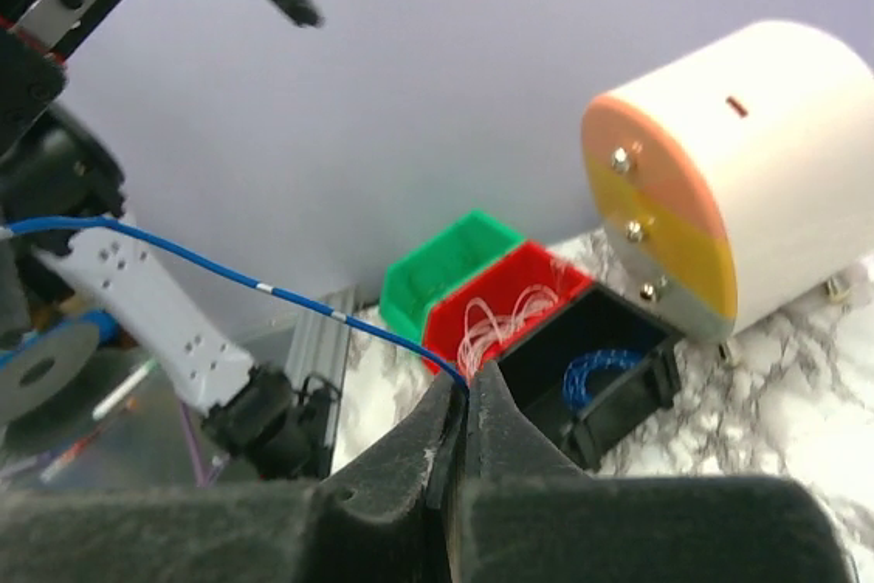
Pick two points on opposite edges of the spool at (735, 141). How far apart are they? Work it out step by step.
True size: about 22.3 cm
Edge pixels: (694, 53), (804, 290)
Apparent size = sqrt((804 - 694)^2 + (290 - 53)^2) = 261 px
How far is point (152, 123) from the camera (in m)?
0.716
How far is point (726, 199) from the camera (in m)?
0.436
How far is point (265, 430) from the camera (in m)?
0.600
